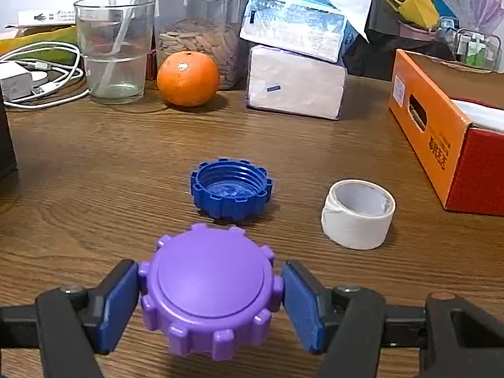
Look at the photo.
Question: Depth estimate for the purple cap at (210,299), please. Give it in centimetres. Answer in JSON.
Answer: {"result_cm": 13.2}

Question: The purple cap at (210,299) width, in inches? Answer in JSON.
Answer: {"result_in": 1.8}

